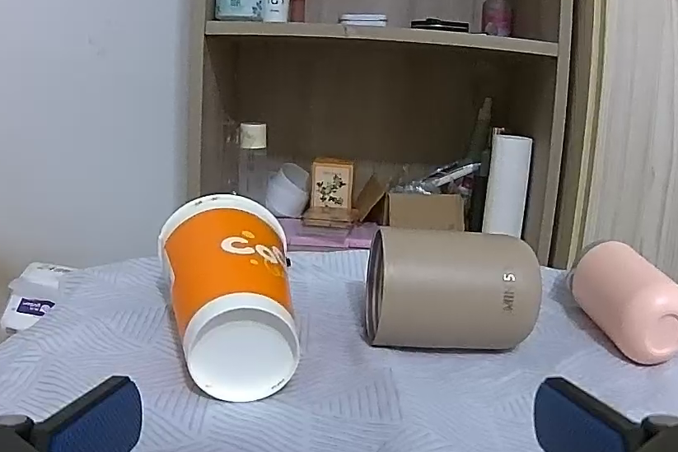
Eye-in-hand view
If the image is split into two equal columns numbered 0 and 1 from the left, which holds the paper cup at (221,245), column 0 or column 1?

Column 0.

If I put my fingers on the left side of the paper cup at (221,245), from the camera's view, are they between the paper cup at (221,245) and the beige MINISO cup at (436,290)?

No.

